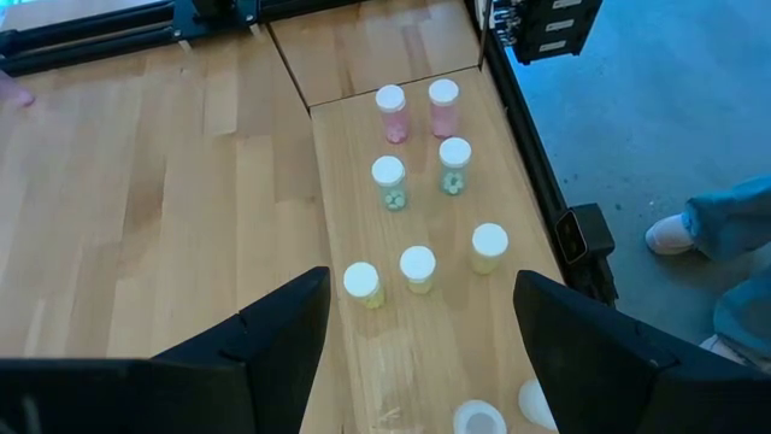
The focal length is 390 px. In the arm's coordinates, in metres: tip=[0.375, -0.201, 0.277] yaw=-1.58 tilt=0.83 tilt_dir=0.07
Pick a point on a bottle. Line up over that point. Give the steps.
Bottle: pixel (389, 97)
Going straight down, the gripper lands at: (429, 377)
Gap right in the image ≈ -0.025 m
Gap up in the image ≈ 0.232 m
Image right, in the arm's axes = (cos(yaw), sin(yaw)) = (cos(-1.58), sin(-1.58)) = (-0.009, -1.000)
Image up, in the arm's axes = (-sin(yaw), cos(yaw)) = (1.000, -0.009)
Move = gap right × image right + gap up × image up = -0.025 × (-0.009, -1.000) + 0.232 × (1.000, -0.009) = (0.232, 0.023) m
Goal = tip + move = (0.375, -0.201) + (0.232, 0.023) = (0.607, -0.178) m
Distance to move = √(0.232² + 0.023²) = 0.233 m
Lined up before the move (within 0.02 m)? 0.233 ≥ 0.02, so no
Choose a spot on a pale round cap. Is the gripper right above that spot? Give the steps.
Pale round cap: pixel (418, 261)
Going straight down, the gripper lands at: (429, 377)
Gap right in the image ≈ -0.005 m
Gap up in the image ≈ 0.075 m
Image right, in the arm's axes = (cos(yaw), sin(yaw)) = (cos(-1.58), sin(-1.58)) = (-0.009, -1.000)
Image up, in the arm's axes = (-sin(yaw), cos(yaw)) = (1.000, -0.009)
Move = gap right × image right + gap up × image up = -0.005 × (-0.009, -1.000) + 0.075 × (1.000, -0.009) = (0.075, 0.004) m
Goal = tip + move = (0.375, -0.201) + (0.075, 0.004) = (0.450, -0.197) m
Distance to move = √(0.075² + 0.004²) = 0.075 m
Lined up (within 0.02 m)? 0.075 ≥ 0.02, so no
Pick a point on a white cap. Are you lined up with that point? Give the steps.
White cap: pixel (453, 148)
Going straight down, the gripper lands at: (429, 377)
Gap right in the image ≈ 0.028 m
Gap up in the image ≈ 0.172 m
Image right, in the arm's axes = (cos(yaw), sin(yaw)) = (cos(-1.58), sin(-1.58)) = (-0.009, -1.000)
Image up, in the arm's axes = (-sin(yaw), cos(yaw)) = (1.000, -0.009)
Move = gap right × image right + gap up × image up = 0.028 × (-0.009, -1.000) + 0.172 × (1.000, -0.009) = (0.172, -0.030) m
Goal = tip + move = (0.375, -0.201) + (0.172, -0.030) = (0.547, -0.231) m
Distance to move = √(0.172² + (-0.030)²) = 0.175 m
Lined up (within 0.02 m)? 0.175 ≥ 0.02, so no
